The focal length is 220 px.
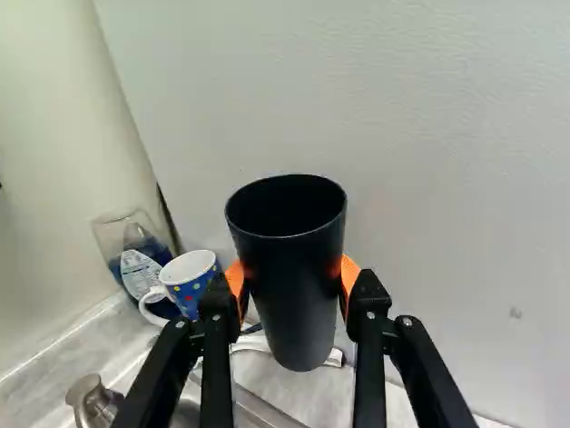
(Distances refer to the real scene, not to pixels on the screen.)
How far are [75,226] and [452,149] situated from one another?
19.48 inches

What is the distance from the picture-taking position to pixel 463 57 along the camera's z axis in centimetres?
13.8

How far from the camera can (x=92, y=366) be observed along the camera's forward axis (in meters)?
0.345

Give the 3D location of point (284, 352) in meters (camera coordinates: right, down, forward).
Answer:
(0.000, 0.111, 0.169)

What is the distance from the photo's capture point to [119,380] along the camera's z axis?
1.106 ft

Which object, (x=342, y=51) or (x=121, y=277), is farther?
(x=121, y=277)

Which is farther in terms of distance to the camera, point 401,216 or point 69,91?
point 69,91

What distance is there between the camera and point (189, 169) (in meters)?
0.329

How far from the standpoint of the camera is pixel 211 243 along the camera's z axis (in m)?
0.377

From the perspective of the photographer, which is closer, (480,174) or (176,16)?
(480,174)

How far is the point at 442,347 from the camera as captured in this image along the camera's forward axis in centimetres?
22.0

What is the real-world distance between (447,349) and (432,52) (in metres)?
0.275

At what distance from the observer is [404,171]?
0.179 metres

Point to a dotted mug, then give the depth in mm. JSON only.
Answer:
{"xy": [195, 285], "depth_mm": 326}

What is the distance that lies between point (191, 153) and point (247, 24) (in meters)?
0.170

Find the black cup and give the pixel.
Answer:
(299, 310)

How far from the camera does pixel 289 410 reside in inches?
10.47

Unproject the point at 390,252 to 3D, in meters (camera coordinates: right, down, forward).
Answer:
(0.105, 0.038, 0.211)

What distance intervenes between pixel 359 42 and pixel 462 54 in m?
0.069
